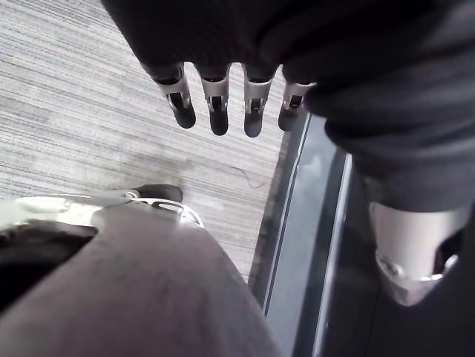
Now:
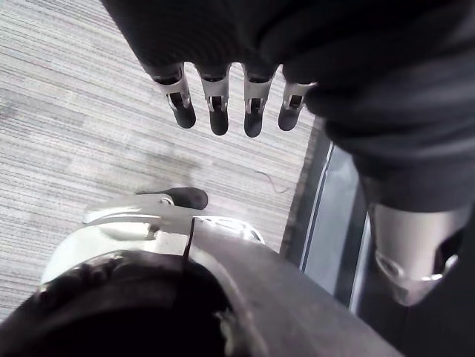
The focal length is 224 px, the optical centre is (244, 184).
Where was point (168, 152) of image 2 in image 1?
[139, 149]
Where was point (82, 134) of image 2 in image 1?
[47, 131]
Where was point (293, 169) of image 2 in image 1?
[268, 165]
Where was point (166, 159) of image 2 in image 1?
[138, 155]
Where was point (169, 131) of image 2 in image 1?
[140, 126]
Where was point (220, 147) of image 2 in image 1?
[194, 143]
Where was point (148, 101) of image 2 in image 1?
[117, 96]
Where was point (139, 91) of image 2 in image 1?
[107, 85]
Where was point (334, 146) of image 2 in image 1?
[305, 140]
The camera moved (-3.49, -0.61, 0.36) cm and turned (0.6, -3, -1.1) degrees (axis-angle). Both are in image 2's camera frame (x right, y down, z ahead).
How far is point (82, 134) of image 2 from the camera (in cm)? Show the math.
Same point in image 1: (47, 131)
Lens distortion: small
Corrected for the turn = (47, 131) rotated by (-0.6, 3, 1.1) degrees = (68, 132)
Disparity in x = 68 − 82 = -14 px
Pixels from centre = 68 − 244 = -176 px
Depth = (focal length × move right − pixels from centre × move ahead) ÷ disparity = (224 × (-3.49) − (-176) × 0.36) ÷ (-14) = (-781.76 − (-63.36)) ÷ (-14) = -718.4 ÷ (-14) = 51.3 cm
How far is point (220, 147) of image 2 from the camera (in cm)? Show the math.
Same point in image 1: (194, 143)
Lens distortion: small
Corrected for the turn = (194, 143) rotated by (-0.6, 3, 1.1) degrees = (207, 145)
Disparity in x = 207 − 220 = -13 px
Pixels from centre = 207 − 244 = -37 px
Depth = (focal length × move right − pixels from centre × move ahead) ÷ disparity = (224 × (-3.49) − (-37) × 0.36) ÷ (-13) = (-781.76 − (-13.32)) ÷ (-13) = -768.44 ÷ (-13) = 59.1 cm
